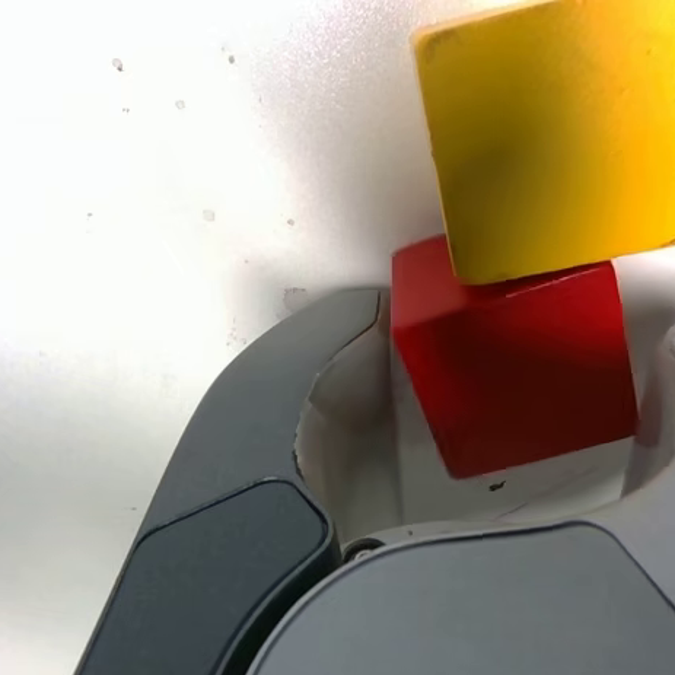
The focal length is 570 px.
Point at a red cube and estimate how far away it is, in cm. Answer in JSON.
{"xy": [516, 363], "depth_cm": 10.7}
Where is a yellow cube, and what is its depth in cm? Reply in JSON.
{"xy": [562, 102], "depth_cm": 8.5}
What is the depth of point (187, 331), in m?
0.15
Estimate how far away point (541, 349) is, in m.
0.10
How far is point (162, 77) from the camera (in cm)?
11.9
